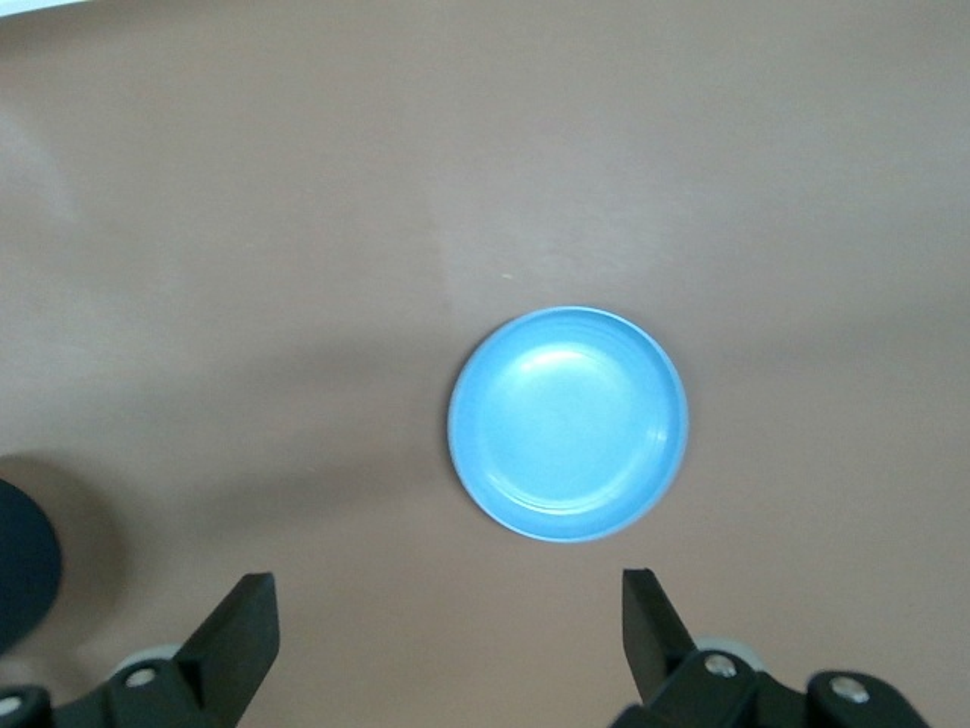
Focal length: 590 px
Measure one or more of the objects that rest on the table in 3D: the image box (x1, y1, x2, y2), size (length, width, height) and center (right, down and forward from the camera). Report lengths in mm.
- blue plate: [449, 306, 688, 541]; [194, 193, 19]; [69, 51, 493] mm

